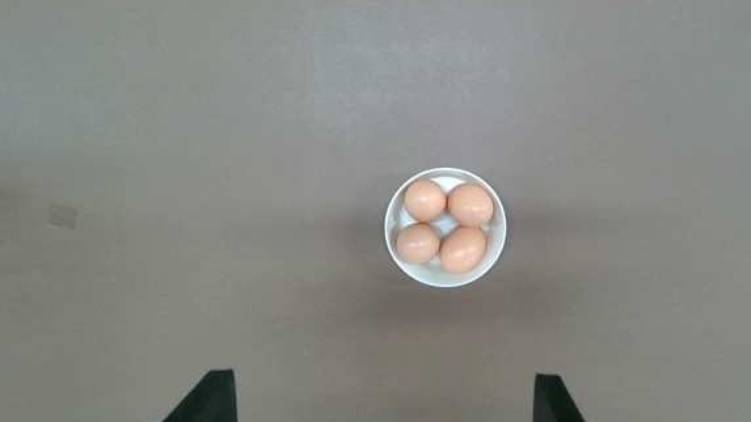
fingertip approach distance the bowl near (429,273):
34.5 centimetres.
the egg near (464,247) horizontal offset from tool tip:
Right: 5.5 centimetres.
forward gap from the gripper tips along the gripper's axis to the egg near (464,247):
33.7 centimetres.
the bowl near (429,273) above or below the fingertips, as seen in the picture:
Above.
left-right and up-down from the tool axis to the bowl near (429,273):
Right: 2.1 centimetres, down: 5.5 centimetres.
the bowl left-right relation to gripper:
Right.
